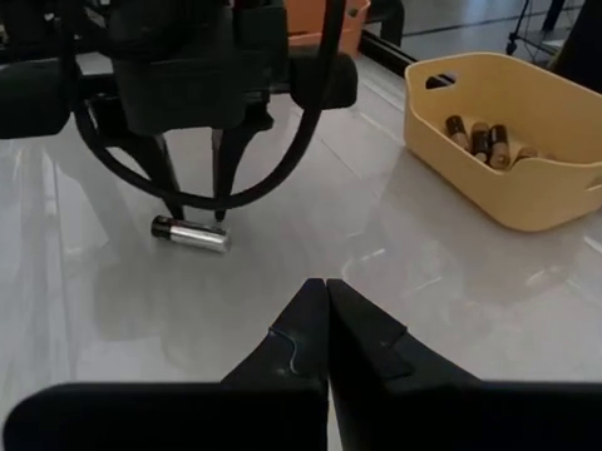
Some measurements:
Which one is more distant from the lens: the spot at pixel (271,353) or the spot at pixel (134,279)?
The spot at pixel (134,279)

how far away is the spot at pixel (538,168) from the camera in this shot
Approx. 22.9 centimeters

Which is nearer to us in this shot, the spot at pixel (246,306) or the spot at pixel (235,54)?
The spot at pixel (235,54)

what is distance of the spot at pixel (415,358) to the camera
Approx. 6.4 centimeters

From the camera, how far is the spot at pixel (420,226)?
Approx. 27.0 centimeters

